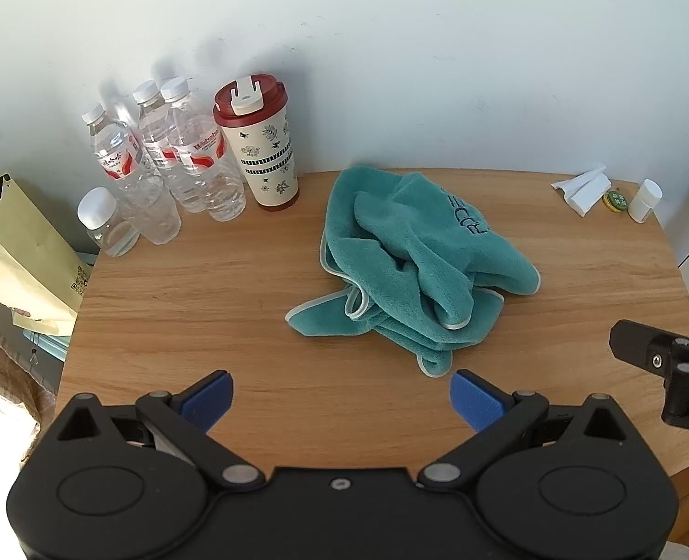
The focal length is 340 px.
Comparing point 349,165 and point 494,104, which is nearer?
point 494,104

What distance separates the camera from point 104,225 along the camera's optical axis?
43.8 centimetres

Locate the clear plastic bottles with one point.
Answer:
(195,157)

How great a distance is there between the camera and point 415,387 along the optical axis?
1.172 ft

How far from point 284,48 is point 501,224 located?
14.43 inches

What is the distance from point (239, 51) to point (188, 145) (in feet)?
0.423

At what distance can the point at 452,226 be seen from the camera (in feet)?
1.250

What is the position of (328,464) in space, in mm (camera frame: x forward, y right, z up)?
(325, -16, -192)

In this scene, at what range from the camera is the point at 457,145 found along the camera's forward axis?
459mm

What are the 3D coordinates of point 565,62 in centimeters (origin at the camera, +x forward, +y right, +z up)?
(30.3, 27.7, 27.4)

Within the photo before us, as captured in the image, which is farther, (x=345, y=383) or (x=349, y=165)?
(x=349, y=165)

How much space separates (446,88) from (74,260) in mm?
651

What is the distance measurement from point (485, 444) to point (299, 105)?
1.455ft

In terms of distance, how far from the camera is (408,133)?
447mm

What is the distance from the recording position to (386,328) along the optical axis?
366 millimetres

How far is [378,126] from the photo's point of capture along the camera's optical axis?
440mm

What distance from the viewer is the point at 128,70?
32.3cm

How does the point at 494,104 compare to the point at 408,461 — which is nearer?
the point at 408,461

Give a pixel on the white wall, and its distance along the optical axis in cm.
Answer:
(389, 65), 35.2 cm
